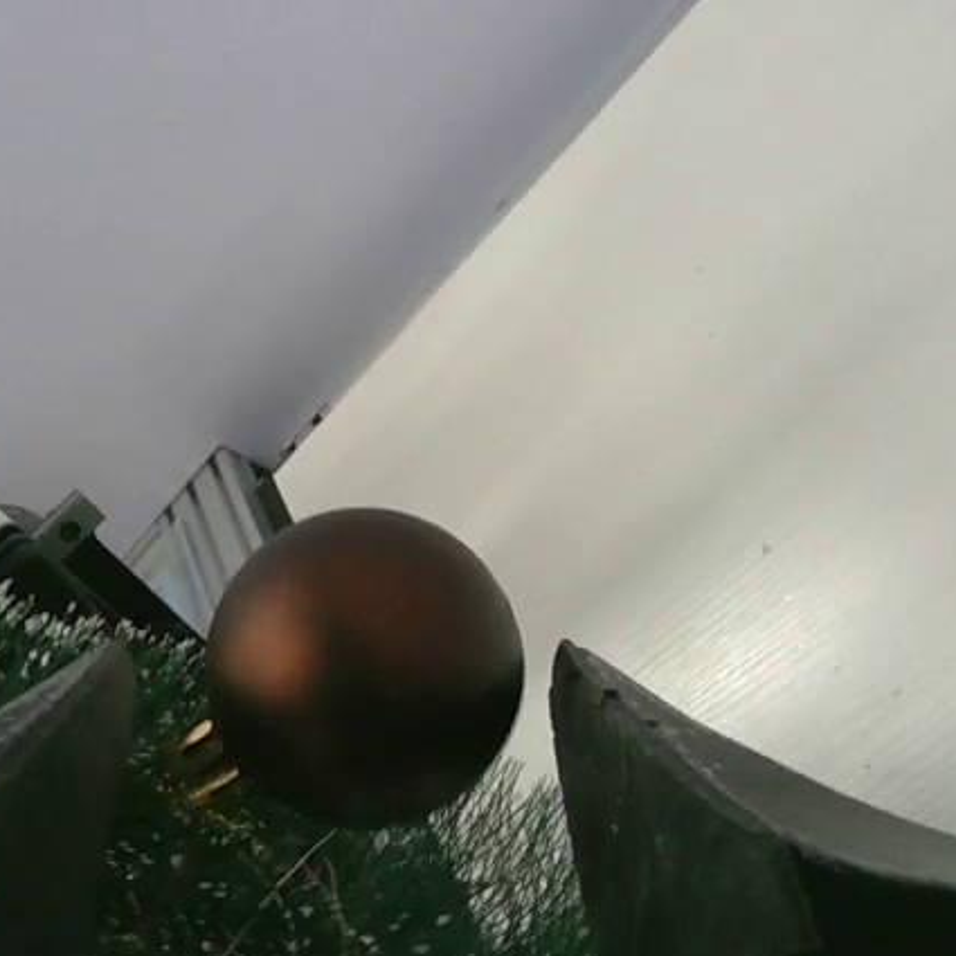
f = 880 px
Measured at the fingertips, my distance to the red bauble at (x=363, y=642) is 1.1 in.
